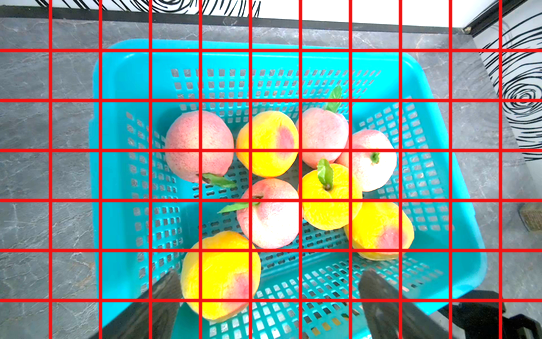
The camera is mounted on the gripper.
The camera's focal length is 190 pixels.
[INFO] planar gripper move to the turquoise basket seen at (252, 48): left by 2 cm, then up by 10 cm
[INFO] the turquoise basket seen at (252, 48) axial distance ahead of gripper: 15 cm
